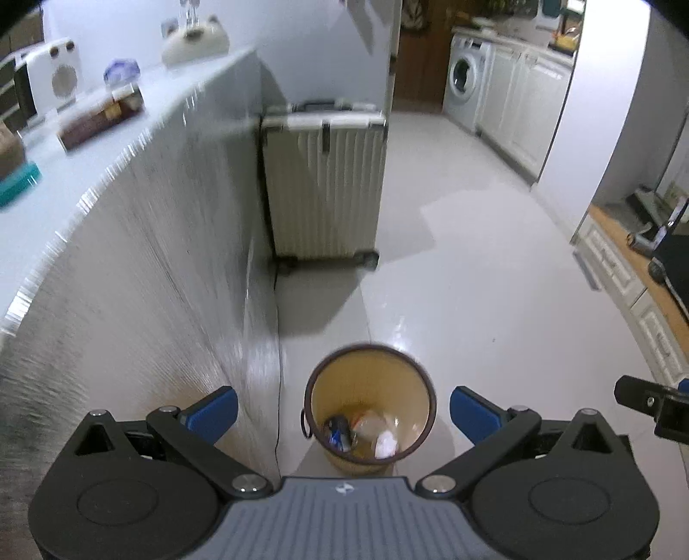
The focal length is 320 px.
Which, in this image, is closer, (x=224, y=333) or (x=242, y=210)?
(x=224, y=333)

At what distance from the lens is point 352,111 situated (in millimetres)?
797

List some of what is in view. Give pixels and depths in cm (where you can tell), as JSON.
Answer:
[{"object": "white paper wad", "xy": [384, 444], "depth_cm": 64.2}, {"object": "trash bin", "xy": [370, 403], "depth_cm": 83.8}, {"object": "counter wall", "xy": [142, 276], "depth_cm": 18.4}, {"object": "clear wrapper", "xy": [366, 424]}, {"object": "crushed blue can", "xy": [338, 433], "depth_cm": 73.1}]

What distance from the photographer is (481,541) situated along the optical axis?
0.042m

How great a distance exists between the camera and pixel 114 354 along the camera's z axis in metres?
0.144

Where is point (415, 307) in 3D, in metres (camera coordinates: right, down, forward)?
(0.240, -0.026, 1.060)

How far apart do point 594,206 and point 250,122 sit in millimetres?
1568

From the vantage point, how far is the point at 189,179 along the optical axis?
27.0cm

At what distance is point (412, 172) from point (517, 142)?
82.4 cm

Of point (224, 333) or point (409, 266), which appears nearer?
point (224, 333)

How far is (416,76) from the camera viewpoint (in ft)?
7.828

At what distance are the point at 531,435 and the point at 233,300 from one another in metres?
0.443

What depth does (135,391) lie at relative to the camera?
163 millimetres

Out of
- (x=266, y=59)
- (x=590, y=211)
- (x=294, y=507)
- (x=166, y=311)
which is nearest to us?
(x=294, y=507)

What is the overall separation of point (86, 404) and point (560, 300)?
1.430 m

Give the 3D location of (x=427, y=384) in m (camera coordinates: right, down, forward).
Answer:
(0.163, 0.136, 0.604)

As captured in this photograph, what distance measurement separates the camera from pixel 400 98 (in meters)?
2.590

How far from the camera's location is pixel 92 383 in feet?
0.394
